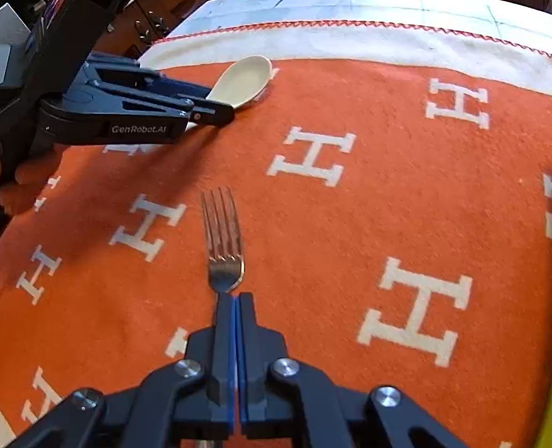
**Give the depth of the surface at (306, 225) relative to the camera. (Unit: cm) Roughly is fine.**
18 centimetres or so.

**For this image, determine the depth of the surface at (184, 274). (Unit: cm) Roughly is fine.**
Close to 18 centimetres.

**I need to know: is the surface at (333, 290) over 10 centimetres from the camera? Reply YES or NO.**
YES

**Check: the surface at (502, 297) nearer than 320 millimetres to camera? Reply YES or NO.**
YES

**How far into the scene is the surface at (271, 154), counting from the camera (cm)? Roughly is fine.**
I'd estimate 21 centimetres.

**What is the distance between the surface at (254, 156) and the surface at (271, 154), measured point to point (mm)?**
I get 12 millimetres.

